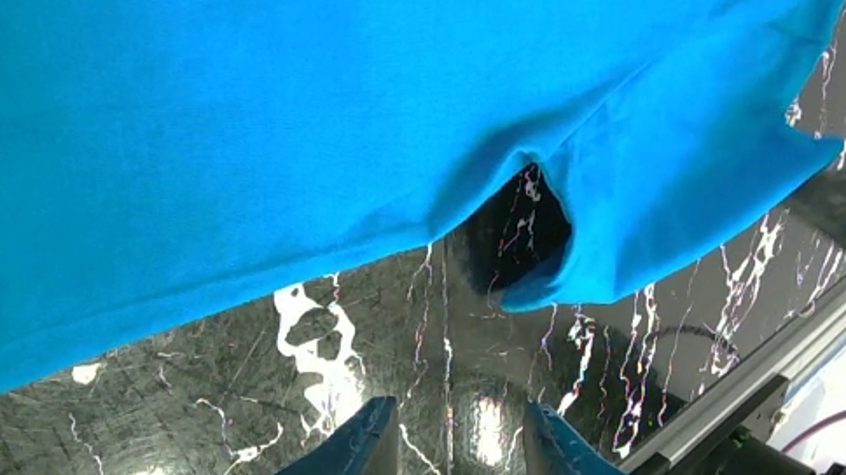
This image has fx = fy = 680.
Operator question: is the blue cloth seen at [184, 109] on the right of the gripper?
Nope
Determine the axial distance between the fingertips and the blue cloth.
Approx. 5.0cm
